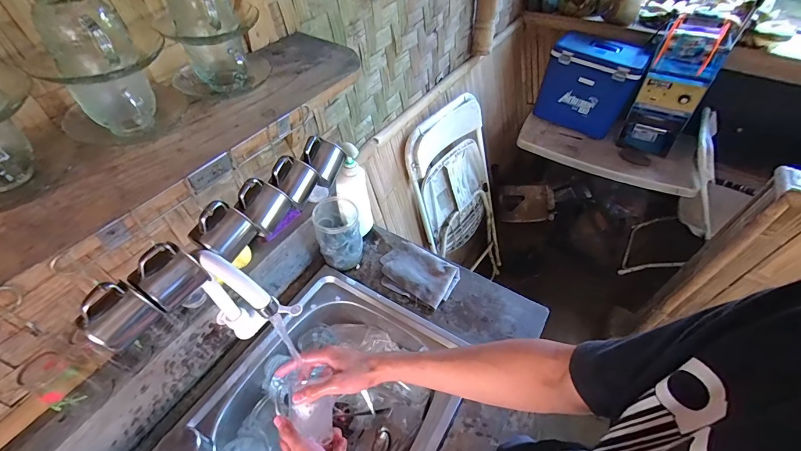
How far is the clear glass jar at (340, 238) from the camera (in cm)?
82.5
